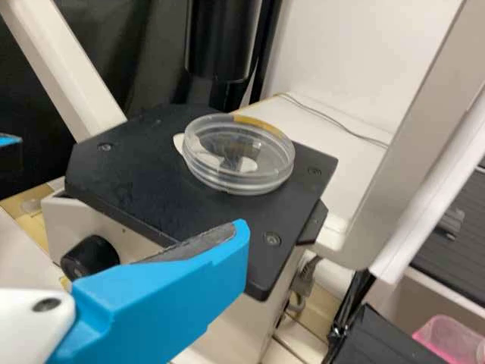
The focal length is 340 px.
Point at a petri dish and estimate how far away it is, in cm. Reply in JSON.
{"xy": [239, 181], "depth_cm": 25.5}
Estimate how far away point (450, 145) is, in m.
0.199
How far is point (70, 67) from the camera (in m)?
0.325
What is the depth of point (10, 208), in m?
0.468
